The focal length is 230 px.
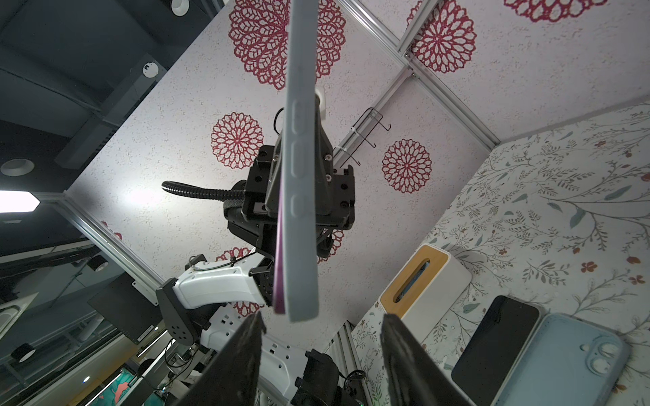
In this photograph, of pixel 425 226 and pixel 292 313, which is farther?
pixel 425 226

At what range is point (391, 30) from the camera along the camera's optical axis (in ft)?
2.392

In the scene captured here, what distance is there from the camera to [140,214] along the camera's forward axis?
715mm

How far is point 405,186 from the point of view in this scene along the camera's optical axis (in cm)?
77.6

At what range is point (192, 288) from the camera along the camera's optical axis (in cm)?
37.5

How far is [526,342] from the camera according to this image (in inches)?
11.85

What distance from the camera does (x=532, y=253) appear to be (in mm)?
385

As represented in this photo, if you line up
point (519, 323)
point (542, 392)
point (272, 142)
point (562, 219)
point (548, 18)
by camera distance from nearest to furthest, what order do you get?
point (542, 392)
point (519, 323)
point (562, 219)
point (548, 18)
point (272, 142)

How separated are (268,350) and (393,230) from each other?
20.44 inches

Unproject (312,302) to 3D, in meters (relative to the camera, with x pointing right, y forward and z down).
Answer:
(-0.003, 0.067, 0.029)

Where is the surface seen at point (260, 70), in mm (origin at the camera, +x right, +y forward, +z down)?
(-203, 739, -391)

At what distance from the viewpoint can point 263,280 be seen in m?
0.316

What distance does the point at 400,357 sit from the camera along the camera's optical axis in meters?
0.075

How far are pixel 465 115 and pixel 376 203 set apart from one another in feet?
1.328

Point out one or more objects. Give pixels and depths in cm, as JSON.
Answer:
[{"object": "case", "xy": [302, 302], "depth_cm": 6.7}]

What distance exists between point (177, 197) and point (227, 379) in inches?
31.21

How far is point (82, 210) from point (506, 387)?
1079 millimetres

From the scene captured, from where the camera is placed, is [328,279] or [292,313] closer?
[292,313]
